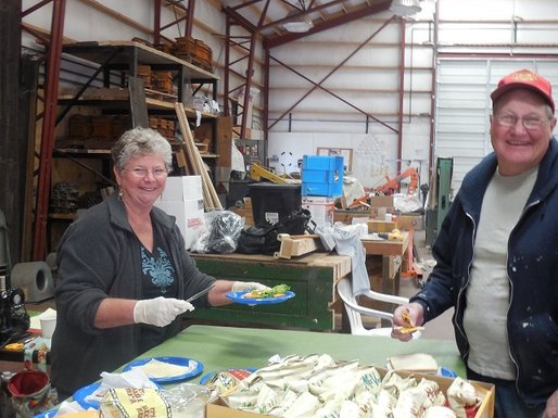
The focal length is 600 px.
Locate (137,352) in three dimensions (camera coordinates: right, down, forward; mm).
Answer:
(-530, 540, 2298)

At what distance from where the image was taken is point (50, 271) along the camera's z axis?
5.81 m

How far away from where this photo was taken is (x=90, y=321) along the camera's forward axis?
200cm

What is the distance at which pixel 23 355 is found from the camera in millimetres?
2683

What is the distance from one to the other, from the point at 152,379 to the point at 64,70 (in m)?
6.21

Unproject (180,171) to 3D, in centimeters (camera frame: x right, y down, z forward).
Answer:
(-107, -42, 669)

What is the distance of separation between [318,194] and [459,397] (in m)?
3.51

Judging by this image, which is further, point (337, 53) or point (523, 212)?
point (337, 53)

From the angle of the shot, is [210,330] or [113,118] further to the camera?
[113,118]

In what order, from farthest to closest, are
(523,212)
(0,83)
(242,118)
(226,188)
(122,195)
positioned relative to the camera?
(242,118), (226,188), (0,83), (122,195), (523,212)

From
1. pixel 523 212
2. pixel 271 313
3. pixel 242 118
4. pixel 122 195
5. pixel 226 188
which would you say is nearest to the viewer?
pixel 523 212

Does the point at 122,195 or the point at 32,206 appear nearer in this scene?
the point at 122,195

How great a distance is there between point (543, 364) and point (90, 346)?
150cm

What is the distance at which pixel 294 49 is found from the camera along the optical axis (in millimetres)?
14641

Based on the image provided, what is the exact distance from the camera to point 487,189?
1.85m

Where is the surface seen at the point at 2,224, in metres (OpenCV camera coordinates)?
(-2.55, 0.14, 5.78)

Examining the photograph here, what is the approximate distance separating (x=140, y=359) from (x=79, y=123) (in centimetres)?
537

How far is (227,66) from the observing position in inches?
490

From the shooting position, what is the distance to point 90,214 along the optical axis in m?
2.20

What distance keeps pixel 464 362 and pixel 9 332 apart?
199 cm

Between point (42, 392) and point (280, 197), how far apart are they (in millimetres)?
1971

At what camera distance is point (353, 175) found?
14.1m

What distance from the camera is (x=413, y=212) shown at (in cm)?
831
